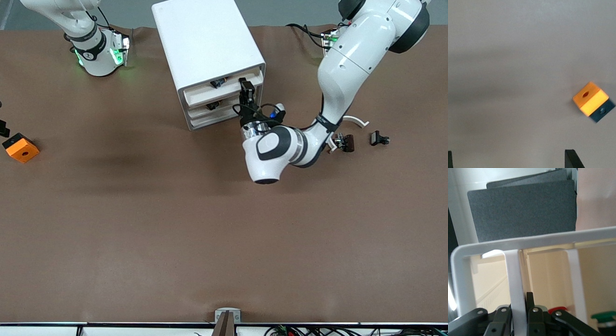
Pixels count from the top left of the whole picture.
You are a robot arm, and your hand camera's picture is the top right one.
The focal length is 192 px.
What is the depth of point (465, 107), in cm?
56.0
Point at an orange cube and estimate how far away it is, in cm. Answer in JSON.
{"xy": [592, 101], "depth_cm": 48.2}
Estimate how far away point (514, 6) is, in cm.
47.9
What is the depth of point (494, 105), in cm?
55.9
